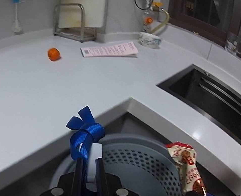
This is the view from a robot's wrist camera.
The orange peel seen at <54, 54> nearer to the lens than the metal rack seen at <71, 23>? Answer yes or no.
yes
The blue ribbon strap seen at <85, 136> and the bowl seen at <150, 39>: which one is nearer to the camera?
the blue ribbon strap
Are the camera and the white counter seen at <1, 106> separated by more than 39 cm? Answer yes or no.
no
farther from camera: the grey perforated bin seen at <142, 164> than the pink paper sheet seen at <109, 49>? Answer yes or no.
no
